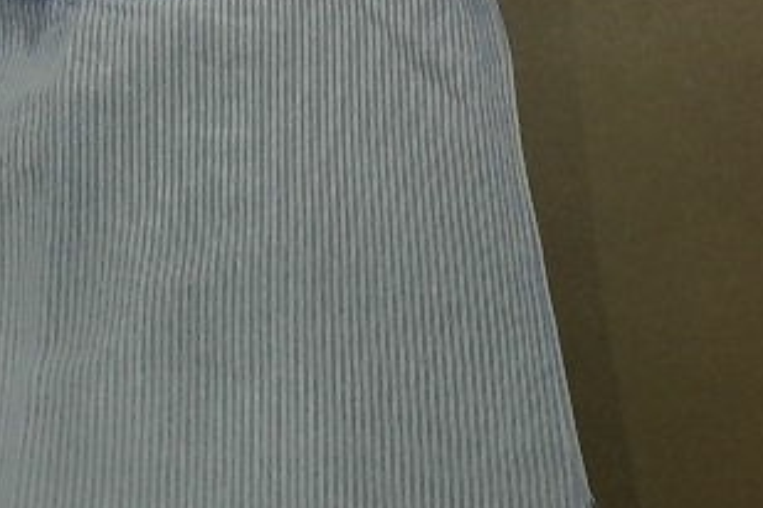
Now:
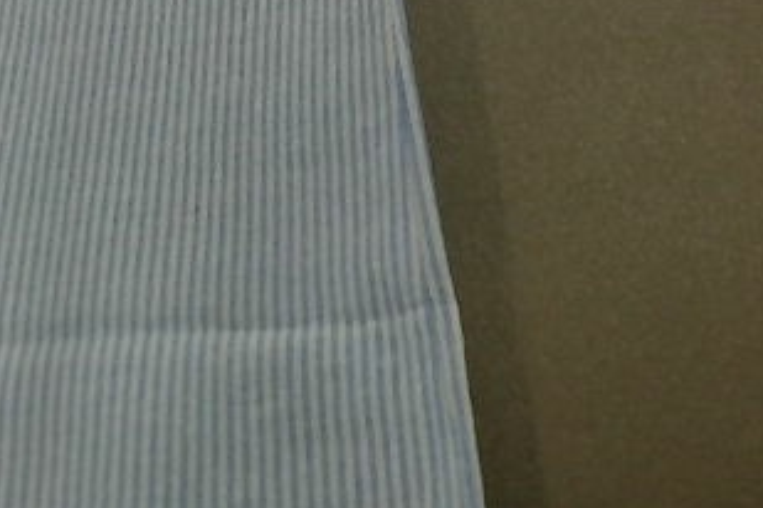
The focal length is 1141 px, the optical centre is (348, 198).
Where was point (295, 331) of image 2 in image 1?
out of view
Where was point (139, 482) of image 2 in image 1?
out of view
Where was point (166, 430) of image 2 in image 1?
out of view
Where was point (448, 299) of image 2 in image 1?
out of view
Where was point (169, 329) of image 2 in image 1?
out of view
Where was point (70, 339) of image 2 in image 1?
out of view
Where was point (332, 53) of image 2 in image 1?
out of view
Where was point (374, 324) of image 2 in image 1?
out of view
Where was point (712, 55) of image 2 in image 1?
out of view
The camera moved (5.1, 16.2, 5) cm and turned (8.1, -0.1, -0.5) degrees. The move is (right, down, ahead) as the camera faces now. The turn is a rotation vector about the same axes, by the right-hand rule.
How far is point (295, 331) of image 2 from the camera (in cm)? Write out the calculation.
In image 1: out of view, so can't triangulate
Depth by eye ≈ 19.4 cm
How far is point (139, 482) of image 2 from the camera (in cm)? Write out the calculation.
In image 1: out of view, so can't triangulate
Depth by eye ≈ 18.4 cm
